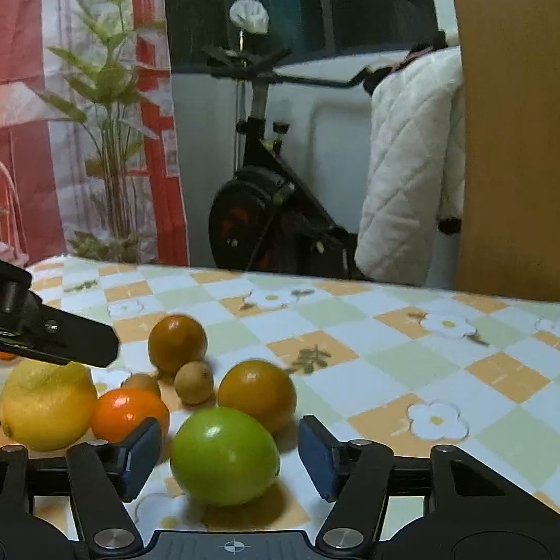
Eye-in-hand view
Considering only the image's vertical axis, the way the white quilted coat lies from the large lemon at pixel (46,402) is up.
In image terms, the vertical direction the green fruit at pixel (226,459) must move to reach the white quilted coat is up.
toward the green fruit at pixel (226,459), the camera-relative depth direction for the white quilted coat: closer
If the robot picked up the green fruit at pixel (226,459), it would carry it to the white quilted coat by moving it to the right in the frame.
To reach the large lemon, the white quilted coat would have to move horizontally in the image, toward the left.
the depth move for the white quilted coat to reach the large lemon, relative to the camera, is closer
